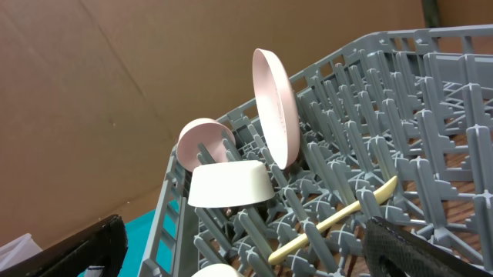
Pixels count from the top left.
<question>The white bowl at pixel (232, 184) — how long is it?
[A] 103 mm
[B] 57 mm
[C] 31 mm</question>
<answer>[A]</answer>
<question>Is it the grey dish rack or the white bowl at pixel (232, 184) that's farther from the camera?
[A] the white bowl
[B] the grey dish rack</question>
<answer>[B]</answer>
